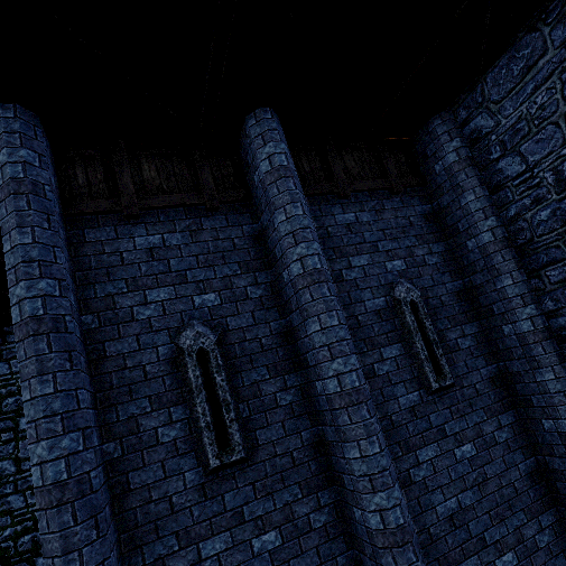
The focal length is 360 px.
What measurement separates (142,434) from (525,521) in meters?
5.57

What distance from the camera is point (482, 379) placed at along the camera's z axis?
5.75 metres

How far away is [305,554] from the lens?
13.3 feet

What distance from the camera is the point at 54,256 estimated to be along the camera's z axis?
3676mm

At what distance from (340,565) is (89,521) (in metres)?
2.97

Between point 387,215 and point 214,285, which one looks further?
point 387,215

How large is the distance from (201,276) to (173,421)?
189 centimetres

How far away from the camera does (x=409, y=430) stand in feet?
16.5

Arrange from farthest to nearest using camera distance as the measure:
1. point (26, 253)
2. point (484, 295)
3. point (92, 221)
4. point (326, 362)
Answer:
point (484, 295)
point (92, 221)
point (326, 362)
point (26, 253)

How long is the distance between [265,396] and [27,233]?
3188 millimetres

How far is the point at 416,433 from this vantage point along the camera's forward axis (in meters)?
5.05

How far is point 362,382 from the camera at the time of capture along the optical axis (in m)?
4.20

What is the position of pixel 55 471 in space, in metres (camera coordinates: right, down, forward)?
(-1.96, 1.62, 2.95)

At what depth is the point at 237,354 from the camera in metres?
4.63

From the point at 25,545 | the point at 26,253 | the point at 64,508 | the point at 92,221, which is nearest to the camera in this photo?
the point at 64,508

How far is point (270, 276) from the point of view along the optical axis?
520cm

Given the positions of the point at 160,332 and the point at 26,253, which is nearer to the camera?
the point at 26,253

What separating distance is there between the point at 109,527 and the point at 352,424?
2652 mm

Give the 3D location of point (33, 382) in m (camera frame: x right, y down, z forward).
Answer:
(-2.27, 0.91, 3.15)

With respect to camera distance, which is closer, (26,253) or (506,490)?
(26,253)

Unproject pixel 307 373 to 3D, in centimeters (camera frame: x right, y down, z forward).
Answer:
(32, 120, 466)

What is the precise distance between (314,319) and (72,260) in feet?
10.1

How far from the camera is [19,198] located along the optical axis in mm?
3667
